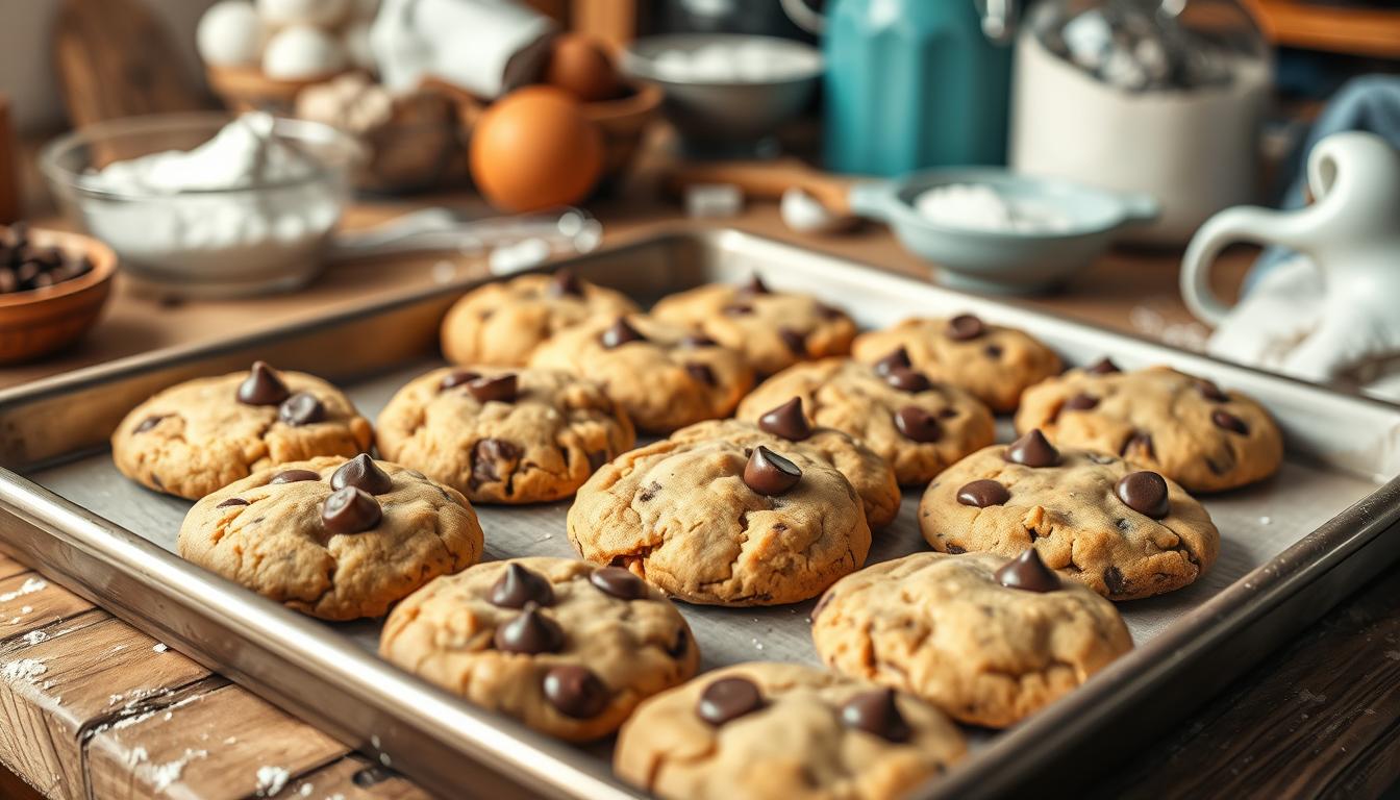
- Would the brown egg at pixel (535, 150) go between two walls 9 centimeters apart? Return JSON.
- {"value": true}
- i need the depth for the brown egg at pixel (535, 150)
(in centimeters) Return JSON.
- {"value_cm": 93.2}
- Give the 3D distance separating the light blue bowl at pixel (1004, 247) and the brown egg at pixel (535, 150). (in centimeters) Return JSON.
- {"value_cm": 21.9}
